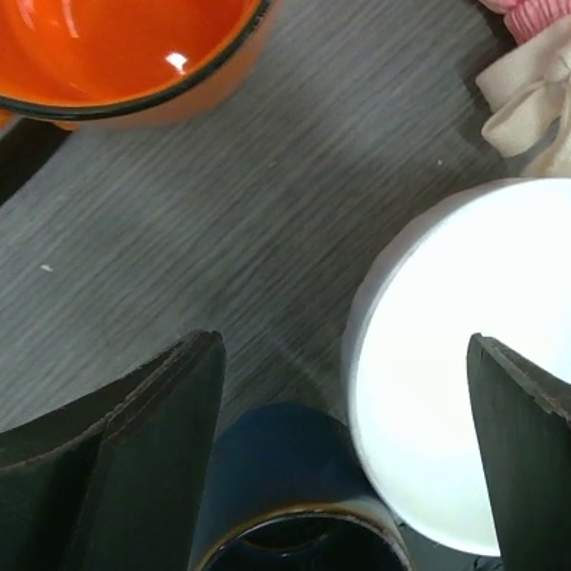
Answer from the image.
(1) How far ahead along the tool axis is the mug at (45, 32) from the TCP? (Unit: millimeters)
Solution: The mug at (45, 32) is 88 mm ahead.
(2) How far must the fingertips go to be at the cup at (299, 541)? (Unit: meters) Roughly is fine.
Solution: 0.09 m.
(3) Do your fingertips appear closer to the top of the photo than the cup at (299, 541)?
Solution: Yes.
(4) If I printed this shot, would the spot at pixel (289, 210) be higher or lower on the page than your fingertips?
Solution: In the shot, the spot at pixel (289, 210) appears higher than the fingertips.
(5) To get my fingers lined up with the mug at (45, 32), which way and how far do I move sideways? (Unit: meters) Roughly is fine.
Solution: From here, 0.09 m left.
